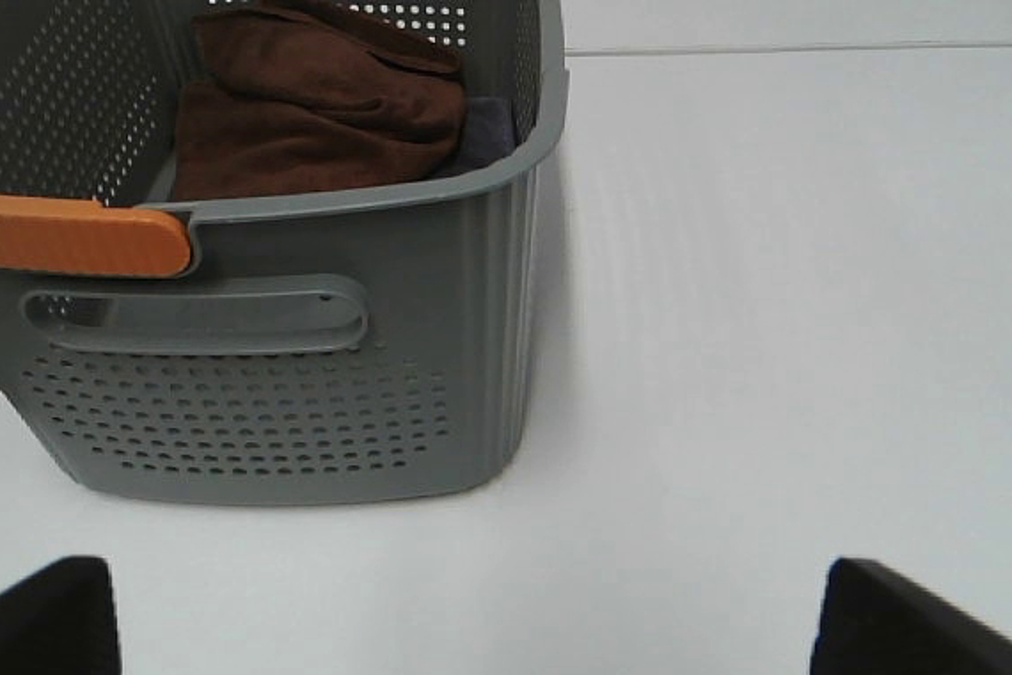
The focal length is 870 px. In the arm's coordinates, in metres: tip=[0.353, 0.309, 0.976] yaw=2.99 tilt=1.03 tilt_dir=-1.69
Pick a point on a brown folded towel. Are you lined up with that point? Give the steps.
Brown folded towel: at (313, 107)
Where the gripper would land, going straight down: below the image
Error right in the image ≈ -0.092 m
Error up in the image ≈ 0.375 m
Image right, in the arm's axes = (cos(yaw), sin(yaw)) = (cos(2.99), sin(2.99)) = (-0.989, 0.151)
Image up, in the arm's axes = (-sin(yaw), cos(yaw)) = (-0.151, -0.989)
Move = error right × image right + error up × image up = -0.092 × (-0.989, 0.151) + 0.375 × (-0.151, -0.989) = (0.034, -0.385) m
New position = tip + move = (0.353, 0.309) + (0.034, -0.385) = (0.387, -0.076) m
Distance to move = √(0.034² + (-0.385)²) = 0.386 m
Lined up (within 0.02 m)? 0.386 ≥ 0.02, so no
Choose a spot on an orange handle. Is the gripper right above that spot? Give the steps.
Orange handle: at (50, 231)
Where the gripper would land, going straight down: below the image
Error right in the image ≈ -0.121 m
Error up in the image ≈ 0.140 m
Image right, in the arm's axes = (cos(yaw), sin(yaw)) = (cos(2.99), sin(2.99)) = (-0.989, 0.151)
Image up, in the arm's axes = (-sin(yaw), cos(yaw)) = (-0.151, -0.989)
Move = error right × image right + error up × image up = -0.121 × (-0.989, 0.151) + 0.140 × (-0.151, -0.989) = (0.099, -0.157) m
New position = tip + move = (0.353, 0.309) + (0.099, -0.157) = (0.452, 0.152) m
Distance to move = √(0.099² + (-0.157)²) = 0.186 m
Lined up (within 0.02 m)? 0.186 ≥ 0.02, so no
